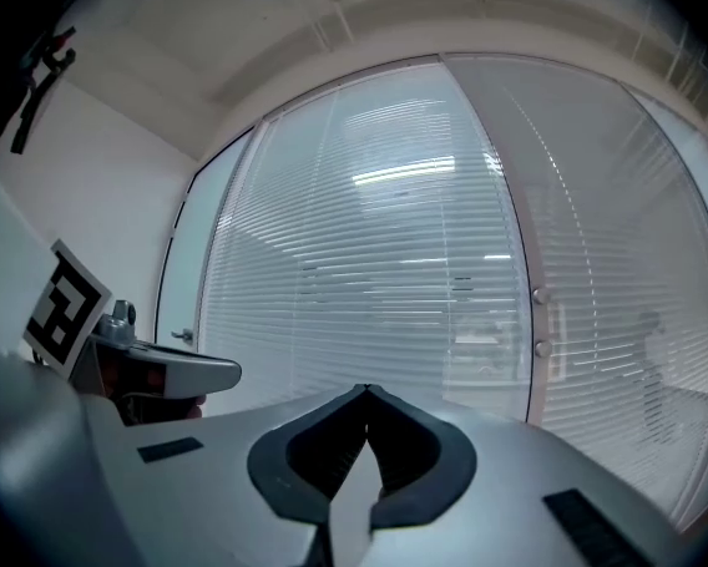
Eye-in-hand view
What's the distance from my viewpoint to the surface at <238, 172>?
78.0cm.
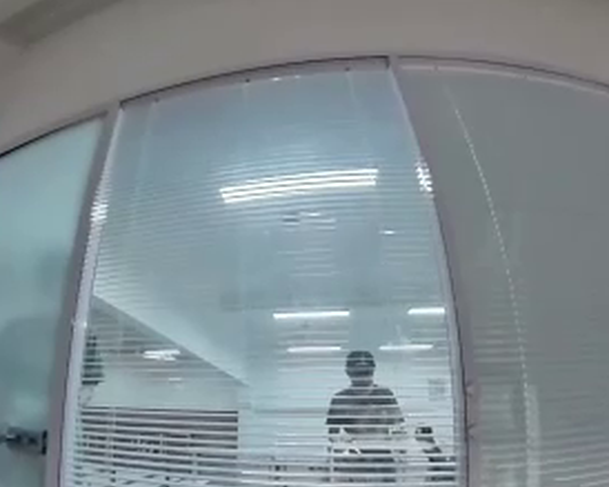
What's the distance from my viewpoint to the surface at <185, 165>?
98.5cm.
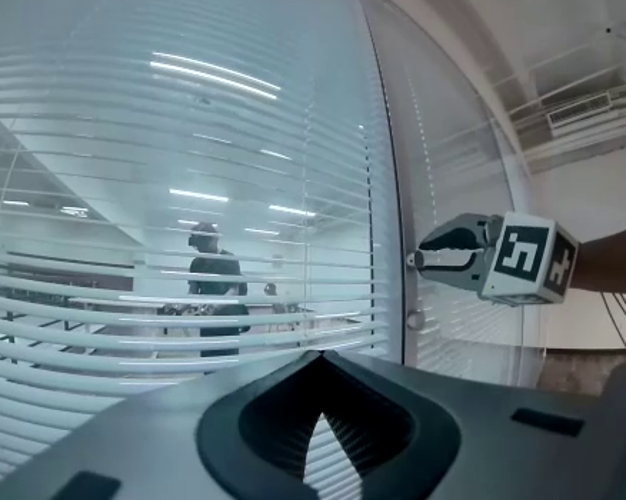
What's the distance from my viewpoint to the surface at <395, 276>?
31.4cm.
